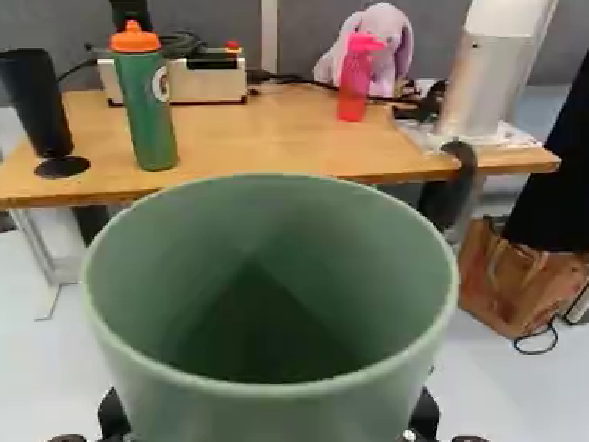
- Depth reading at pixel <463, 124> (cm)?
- 80.9 cm
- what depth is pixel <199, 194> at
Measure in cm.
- 10.5 cm
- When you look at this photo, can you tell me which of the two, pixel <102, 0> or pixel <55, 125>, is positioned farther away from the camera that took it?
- pixel <102, 0>
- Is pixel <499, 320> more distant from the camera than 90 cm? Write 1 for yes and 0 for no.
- 1
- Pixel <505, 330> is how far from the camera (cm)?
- 127.4 cm
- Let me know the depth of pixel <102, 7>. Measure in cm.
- 103.8 cm
